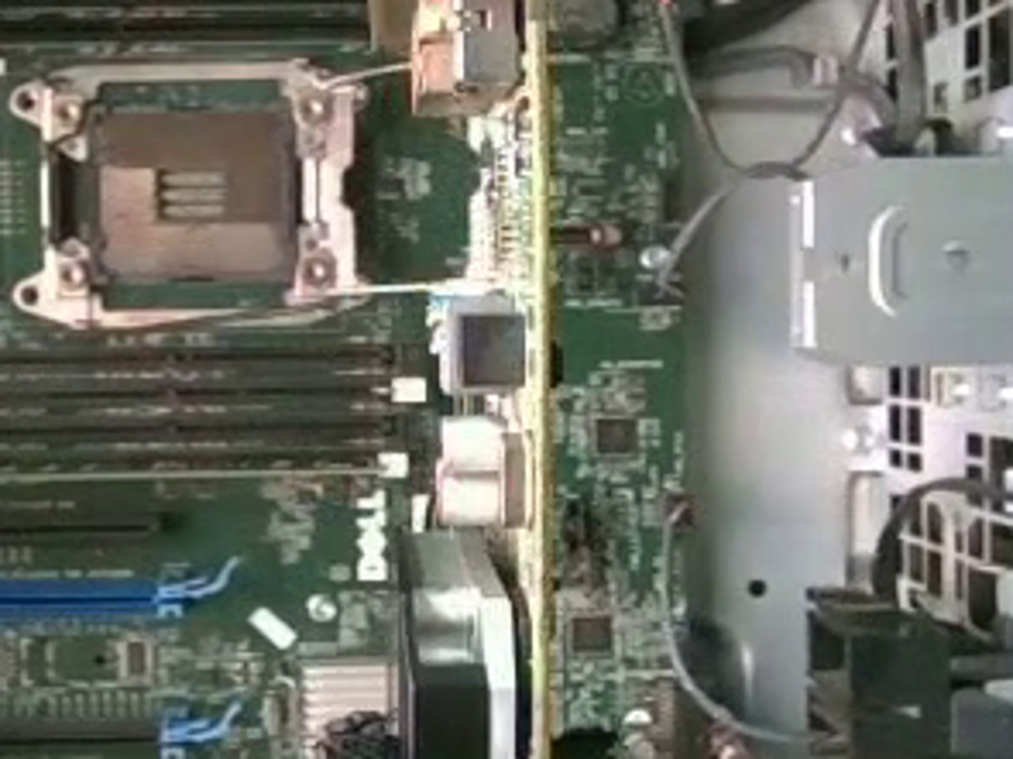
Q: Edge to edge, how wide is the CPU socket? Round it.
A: Around 9 cm.
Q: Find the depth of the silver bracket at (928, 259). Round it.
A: Around 32 cm.
